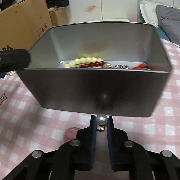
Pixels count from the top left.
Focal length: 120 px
Query: What's the camera's distance to the tin near (97, 90)? Use millimeters. Tell me briefly.
Result: About 101 millimetres.
Query: For the surface at (48, 144) and the surface at (30, 45), whose distance to the camera is larger? Tell me briefly.
Result: The surface at (30, 45) is the more distant one.
Query: need distance the tin near (97, 90) to the pearl earring near (101, 119)
Use millimeters. Tell me briefly.
Result: Close to 32 millimetres.
Query: In this picture, how far from the camera is the pearl earring near (101, 119)? Use millimeters. Tell me briefly.
Result: I'd estimate 117 millimetres.
Query: If I'm looking through this camera, how far away is the surface at (67, 58)? Use millimeters. Tell me briefly.
Result: Depth: 200 millimetres.
Query: Work out how far the surface at (121, 135) is from the camera's viewpoint. Use millimeters. Tell me briefly.
Result: Approximately 90 millimetres.
